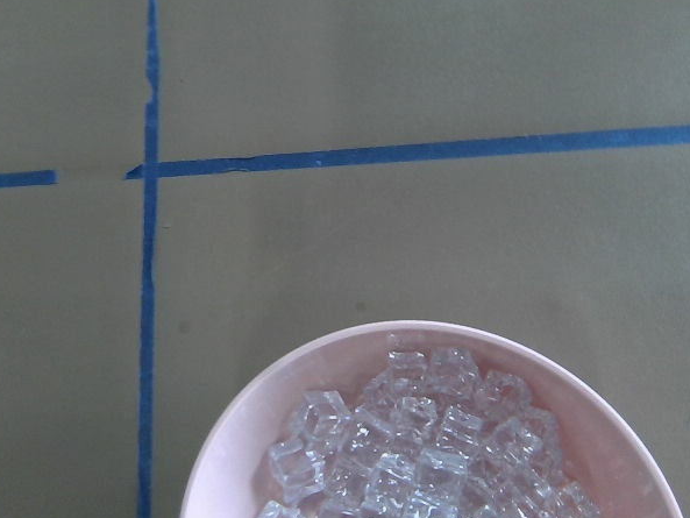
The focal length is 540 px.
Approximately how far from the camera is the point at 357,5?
0.329m

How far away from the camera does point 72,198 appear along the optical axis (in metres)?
0.363

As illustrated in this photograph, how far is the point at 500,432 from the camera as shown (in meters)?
0.257

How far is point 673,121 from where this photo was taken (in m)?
0.290

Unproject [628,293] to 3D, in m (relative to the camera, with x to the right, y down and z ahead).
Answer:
(0.153, 0.019, 0.291)

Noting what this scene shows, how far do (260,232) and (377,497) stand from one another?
16.6 cm

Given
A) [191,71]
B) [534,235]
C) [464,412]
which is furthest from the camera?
[191,71]

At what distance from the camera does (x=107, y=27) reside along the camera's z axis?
0.364 m

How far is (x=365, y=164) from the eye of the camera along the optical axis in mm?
323

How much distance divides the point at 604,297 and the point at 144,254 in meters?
0.278

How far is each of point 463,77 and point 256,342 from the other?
0.200 metres

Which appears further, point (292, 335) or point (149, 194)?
point (149, 194)

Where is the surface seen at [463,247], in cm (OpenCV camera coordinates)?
(6.8, -0.7, 30.9)

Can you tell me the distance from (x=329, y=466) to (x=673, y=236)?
0.712 feet

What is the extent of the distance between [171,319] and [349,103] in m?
0.176

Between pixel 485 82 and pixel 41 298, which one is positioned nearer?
pixel 485 82

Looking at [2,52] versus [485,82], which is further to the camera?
[2,52]

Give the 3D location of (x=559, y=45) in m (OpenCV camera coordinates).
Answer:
(0.120, -0.120, 0.304)

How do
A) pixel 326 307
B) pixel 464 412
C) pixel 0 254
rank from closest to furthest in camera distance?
pixel 464 412 < pixel 326 307 < pixel 0 254

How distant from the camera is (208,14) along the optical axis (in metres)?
0.349

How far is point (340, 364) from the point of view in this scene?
0.258 meters

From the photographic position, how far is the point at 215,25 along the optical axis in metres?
0.347

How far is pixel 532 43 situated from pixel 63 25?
31.2cm
